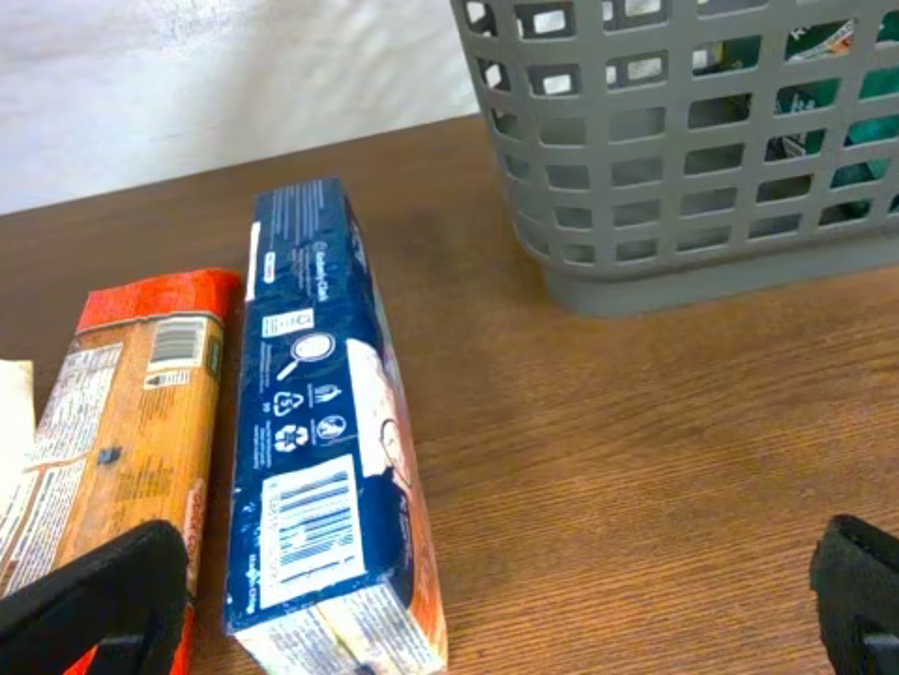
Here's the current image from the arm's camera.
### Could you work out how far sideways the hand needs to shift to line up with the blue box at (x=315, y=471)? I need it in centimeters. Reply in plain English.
It's 6.8 cm to the left.

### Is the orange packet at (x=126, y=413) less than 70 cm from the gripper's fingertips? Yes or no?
yes

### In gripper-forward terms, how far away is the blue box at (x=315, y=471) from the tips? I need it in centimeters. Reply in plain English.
Roughly 9.2 cm ahead of the tips.

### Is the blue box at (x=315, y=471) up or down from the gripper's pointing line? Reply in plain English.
Go down.

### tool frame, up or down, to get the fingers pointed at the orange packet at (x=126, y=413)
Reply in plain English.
The gripper should go down.

